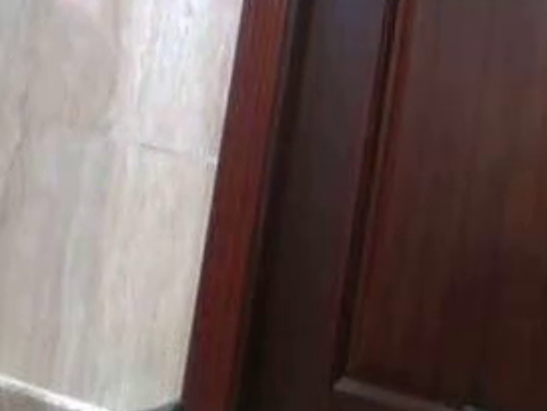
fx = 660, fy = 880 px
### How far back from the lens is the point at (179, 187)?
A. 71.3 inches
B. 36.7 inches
B.

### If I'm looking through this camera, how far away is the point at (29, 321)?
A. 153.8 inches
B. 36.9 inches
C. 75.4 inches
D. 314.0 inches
B.

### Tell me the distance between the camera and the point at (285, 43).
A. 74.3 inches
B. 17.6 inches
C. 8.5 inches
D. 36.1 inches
D.

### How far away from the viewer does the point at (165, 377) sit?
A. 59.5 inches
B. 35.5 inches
B.

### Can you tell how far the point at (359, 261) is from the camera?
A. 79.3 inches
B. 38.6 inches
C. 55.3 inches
B.

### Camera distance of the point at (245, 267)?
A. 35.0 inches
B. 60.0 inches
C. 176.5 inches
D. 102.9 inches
A.

